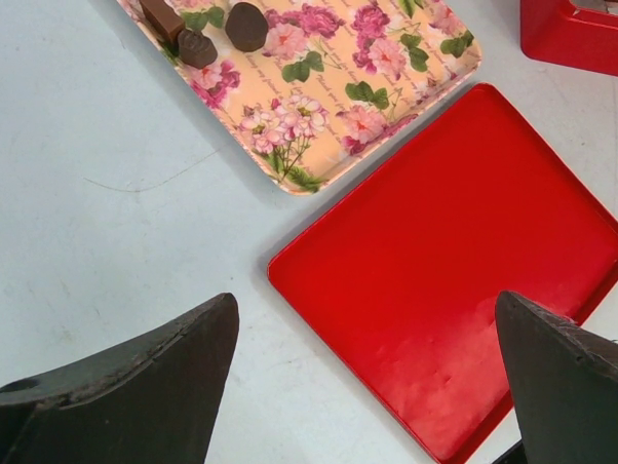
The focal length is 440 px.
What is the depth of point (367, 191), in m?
0.344
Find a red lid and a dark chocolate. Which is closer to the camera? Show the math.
Red lid: at (473, 221), depth ≈ 35.8 cm
Dark chocolate: at (198, 53), depth ≈ 32.4 cm
Depths: 32.4 < 35.8
Answer: dark chocolate
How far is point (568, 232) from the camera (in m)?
0.374
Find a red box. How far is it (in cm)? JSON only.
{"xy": [591, 40], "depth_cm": 36.9}
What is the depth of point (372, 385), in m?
0.318
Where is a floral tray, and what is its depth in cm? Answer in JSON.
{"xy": [361, 61], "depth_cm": 36.3}
